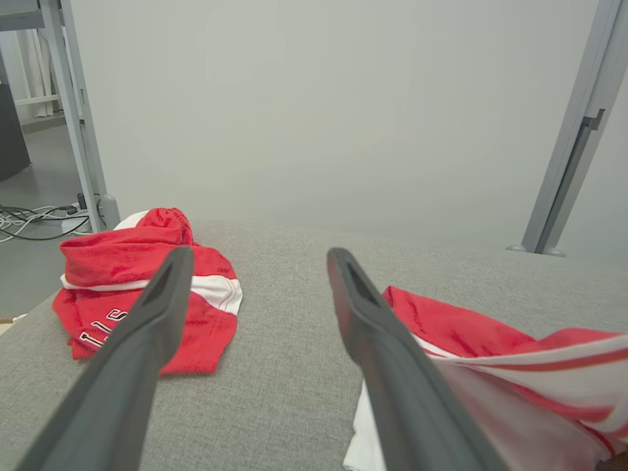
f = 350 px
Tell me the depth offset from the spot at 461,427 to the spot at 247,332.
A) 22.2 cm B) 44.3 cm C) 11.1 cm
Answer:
A
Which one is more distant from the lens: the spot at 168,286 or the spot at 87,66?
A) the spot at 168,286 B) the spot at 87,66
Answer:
B
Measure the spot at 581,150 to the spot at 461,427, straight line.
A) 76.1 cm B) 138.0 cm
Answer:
A
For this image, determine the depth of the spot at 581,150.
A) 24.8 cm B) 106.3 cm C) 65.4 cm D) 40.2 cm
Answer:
C
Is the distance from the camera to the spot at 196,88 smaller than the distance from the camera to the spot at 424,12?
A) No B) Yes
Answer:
A
